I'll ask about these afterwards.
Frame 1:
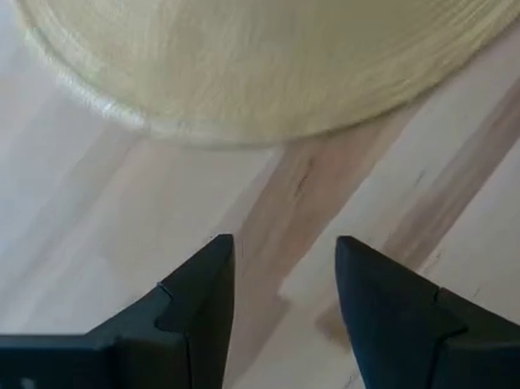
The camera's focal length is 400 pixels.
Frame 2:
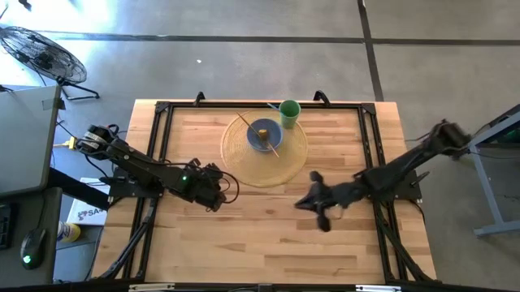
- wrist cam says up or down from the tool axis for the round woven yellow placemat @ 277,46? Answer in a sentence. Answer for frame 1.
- Shift up.
